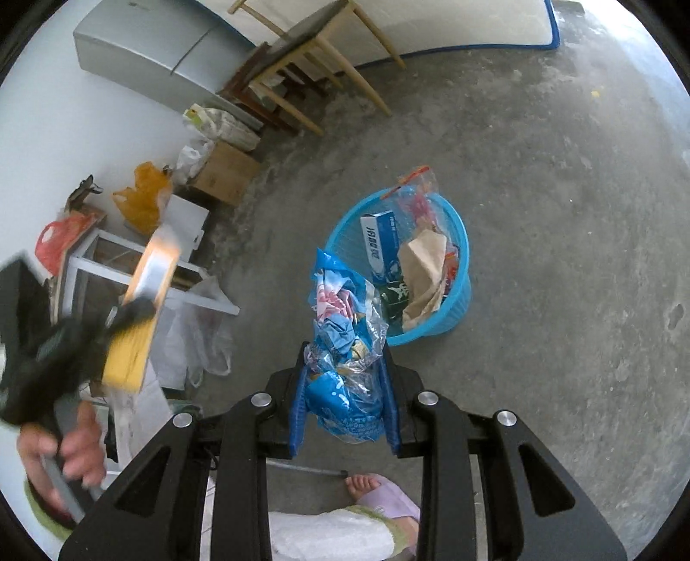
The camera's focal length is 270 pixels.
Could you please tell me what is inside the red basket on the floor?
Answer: The basket is actually blue, and it holds a box, some brown paper-like material and plastic packaging.
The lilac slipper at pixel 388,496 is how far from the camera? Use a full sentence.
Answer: The lilac slipper at pixel 388,496 is at a depth of 16.7 inches.
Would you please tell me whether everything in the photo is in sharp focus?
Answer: No, the black and yellow items near the hand on the left are blurred.
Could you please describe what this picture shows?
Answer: A black gripper holds a crumpled, shiny plastic wrapper near a basket of rubbish on a bare grey floor, with a chair, a cardboard box and bags along the wall and a person's hand and foot partly in view.
